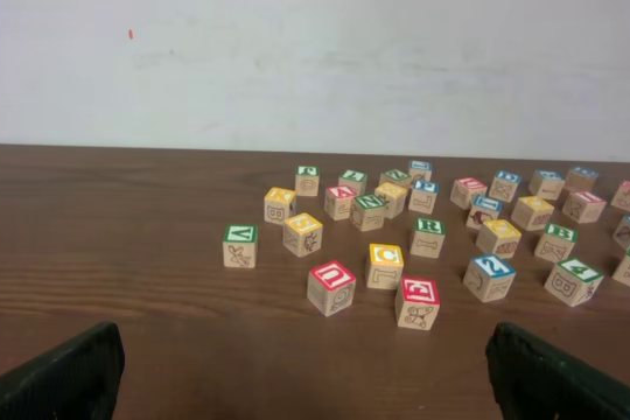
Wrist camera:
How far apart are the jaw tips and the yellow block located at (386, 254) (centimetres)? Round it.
27 centimetres from the fingertips.
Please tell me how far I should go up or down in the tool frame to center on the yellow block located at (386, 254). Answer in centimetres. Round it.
Move 12 centimetres down.
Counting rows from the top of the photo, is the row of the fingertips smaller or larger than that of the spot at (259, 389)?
The row number is smaller for the fingertips.
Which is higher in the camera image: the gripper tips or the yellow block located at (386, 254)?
The yellow block located at (386, 254) is higher in the camera image.
